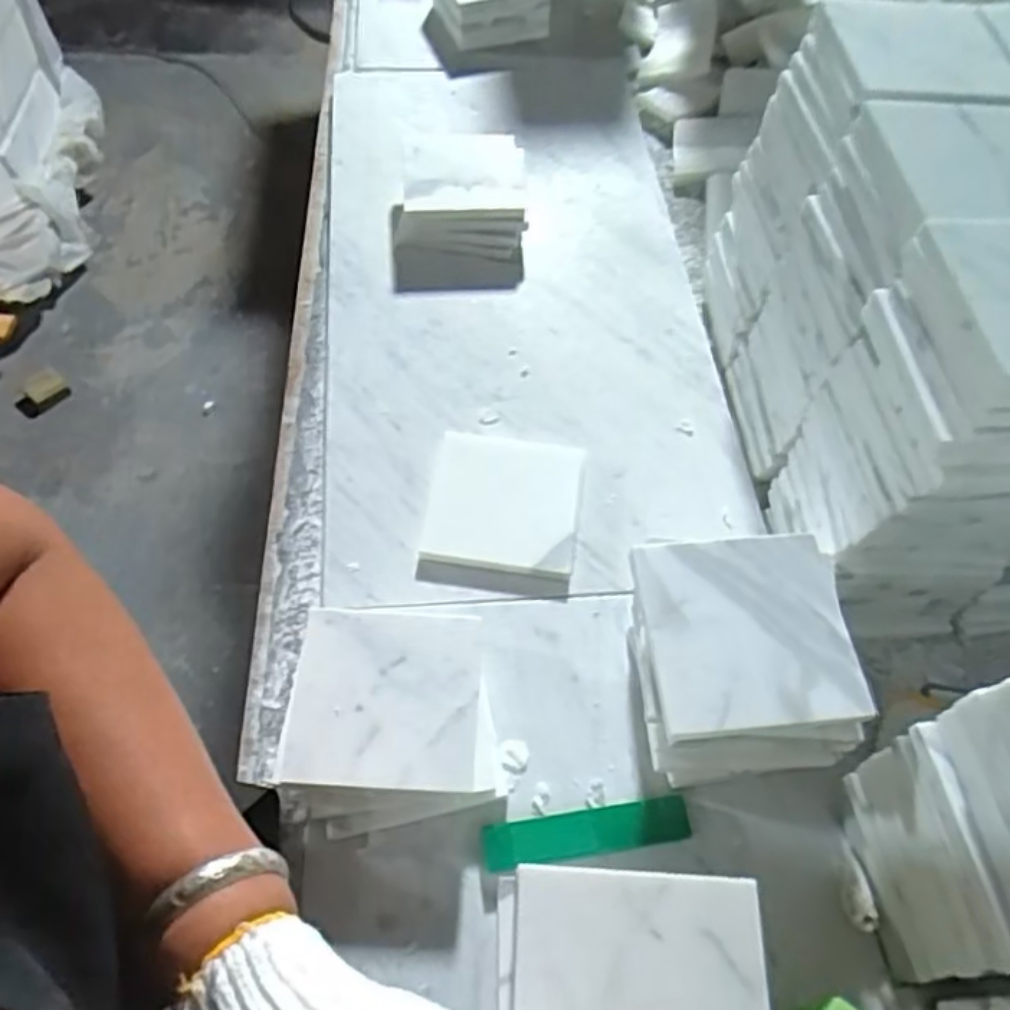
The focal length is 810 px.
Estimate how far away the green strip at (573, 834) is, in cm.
45.1
